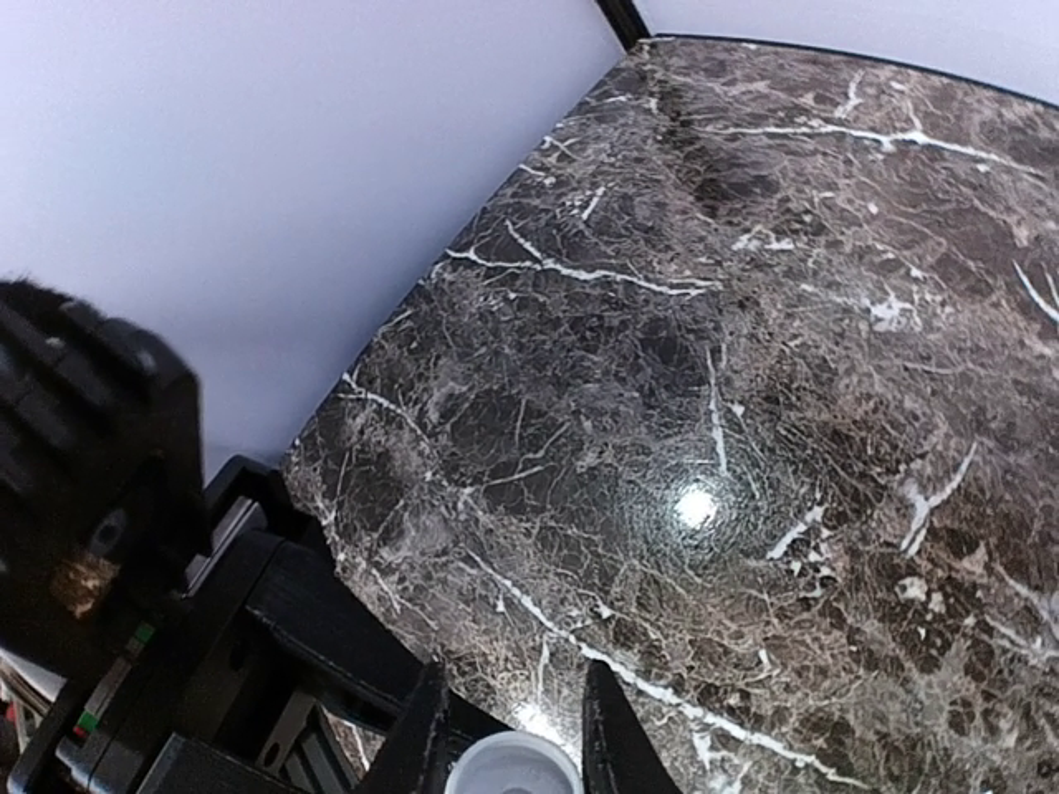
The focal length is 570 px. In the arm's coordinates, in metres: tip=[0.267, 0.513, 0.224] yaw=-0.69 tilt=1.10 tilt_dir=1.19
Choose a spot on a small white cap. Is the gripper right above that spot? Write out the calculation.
Small white cap: pixel (513, 761)
Spot straight below the gripper: (516, 686)
Error right in the image ≈ 0.014 m
Error up in the image ≈ -0.013 m
Image right, in the arm's axes = (cos(yaw), sin(yaw)) = (cos(-0.69), sin(-0.69)) = (0.771, -0.637)
Image up, in the arm's axes = (-sin(yaw), cos(yaw)) = (0.637, 0.771)
Move = error right × image right + error up × image up = 0.014 × (0.771, -0.637) + (-0.013) × (0.637, 0.771) = (0.003, -0.019) m
Goal = tip + move = (0.267, 0.513) + (0.003, -0.019) = (0.270, 0.494) m
Length of the move = √(0.003² + (-0.019)²) = 0.019 m
Lined up (within 0.02 m)? 0.019 < 0.02, so yes
